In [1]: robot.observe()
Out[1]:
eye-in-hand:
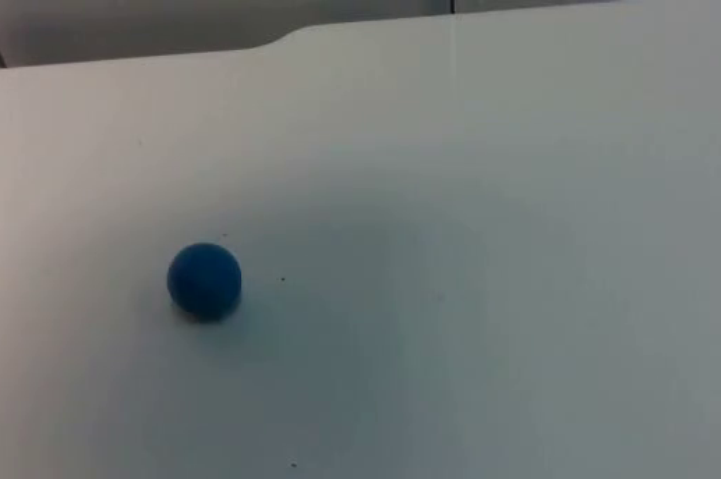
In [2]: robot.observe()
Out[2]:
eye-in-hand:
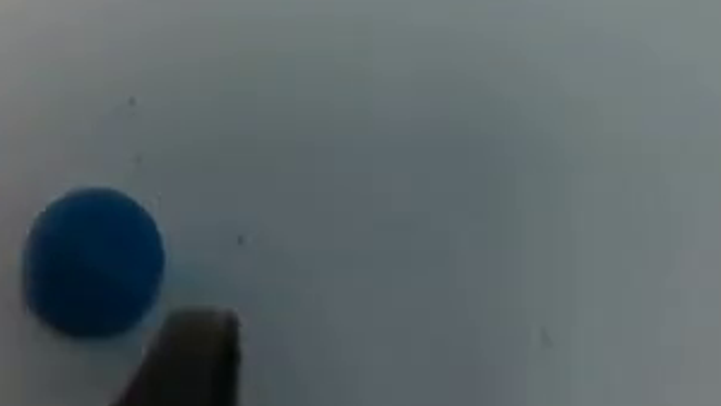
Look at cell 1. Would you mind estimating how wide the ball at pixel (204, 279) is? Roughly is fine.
42 millimeters.
